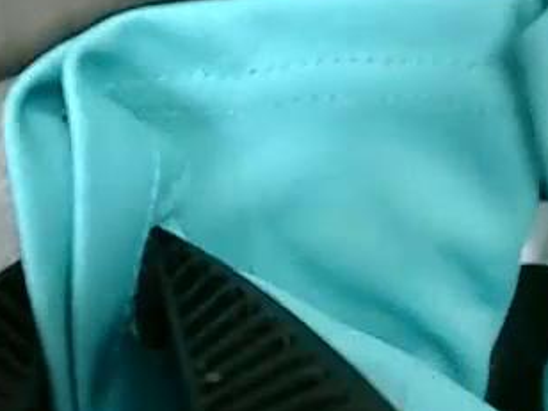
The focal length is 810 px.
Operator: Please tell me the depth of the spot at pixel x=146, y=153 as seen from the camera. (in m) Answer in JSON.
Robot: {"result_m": 0.118}
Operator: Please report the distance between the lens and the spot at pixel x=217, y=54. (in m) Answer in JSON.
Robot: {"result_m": 0.117}
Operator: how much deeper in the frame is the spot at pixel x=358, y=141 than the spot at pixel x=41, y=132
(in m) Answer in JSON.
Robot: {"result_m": 0.022}
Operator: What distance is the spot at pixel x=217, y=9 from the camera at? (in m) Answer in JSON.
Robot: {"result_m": 0.116}
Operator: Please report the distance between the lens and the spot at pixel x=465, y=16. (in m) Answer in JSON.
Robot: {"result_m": 0.124}
